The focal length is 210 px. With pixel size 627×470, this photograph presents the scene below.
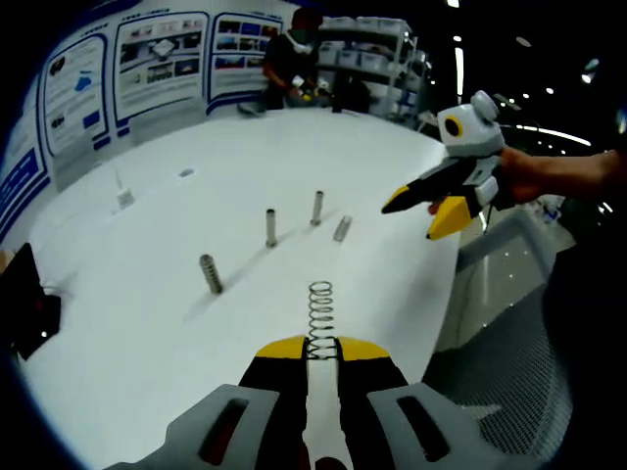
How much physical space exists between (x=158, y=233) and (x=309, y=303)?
10.69 inches

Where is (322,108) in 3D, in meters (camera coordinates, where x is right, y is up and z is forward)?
(0.050, 1.076, 1.456)

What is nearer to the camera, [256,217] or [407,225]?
[256,217]

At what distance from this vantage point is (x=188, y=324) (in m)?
0.186

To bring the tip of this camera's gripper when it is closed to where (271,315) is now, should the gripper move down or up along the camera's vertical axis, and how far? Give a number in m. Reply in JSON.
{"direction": "down", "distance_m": 0.025}

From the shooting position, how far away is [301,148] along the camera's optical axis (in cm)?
60.3

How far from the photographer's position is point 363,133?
892 mm

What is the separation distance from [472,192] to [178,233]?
38.4 centimetres

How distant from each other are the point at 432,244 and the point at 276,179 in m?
0.342

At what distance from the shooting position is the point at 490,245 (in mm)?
277

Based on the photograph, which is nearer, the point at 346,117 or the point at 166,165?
the point at 166,165

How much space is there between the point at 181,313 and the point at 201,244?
0.113 metres

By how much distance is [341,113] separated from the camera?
1363 millimetres

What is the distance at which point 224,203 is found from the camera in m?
0.351

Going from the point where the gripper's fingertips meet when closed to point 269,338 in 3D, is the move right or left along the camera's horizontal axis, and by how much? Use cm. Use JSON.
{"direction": "left", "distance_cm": 5.2}

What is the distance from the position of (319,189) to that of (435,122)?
5.636 meters

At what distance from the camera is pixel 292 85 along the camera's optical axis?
115.5 cm

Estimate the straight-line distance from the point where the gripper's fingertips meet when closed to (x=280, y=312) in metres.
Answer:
0.115

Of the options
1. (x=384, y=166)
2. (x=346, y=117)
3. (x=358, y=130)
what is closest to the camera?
(x=384, y=166)

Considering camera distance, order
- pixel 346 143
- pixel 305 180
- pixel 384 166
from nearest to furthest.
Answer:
pixel 305 180, pixel 384 166, pixel 346 143

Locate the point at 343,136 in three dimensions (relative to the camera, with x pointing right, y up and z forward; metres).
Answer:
(0.111, 0.429, 0.784)

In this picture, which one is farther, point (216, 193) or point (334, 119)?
point (334, 119)

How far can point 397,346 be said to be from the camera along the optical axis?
0.201 metres

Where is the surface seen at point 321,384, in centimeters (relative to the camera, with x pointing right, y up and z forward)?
(0.5, -13.9, 16.6)

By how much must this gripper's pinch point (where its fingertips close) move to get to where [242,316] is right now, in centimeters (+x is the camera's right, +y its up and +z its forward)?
(-8.5, -2.6, 9.2)

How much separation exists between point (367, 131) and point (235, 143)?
68.7cm

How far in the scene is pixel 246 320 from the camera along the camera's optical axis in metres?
0.205
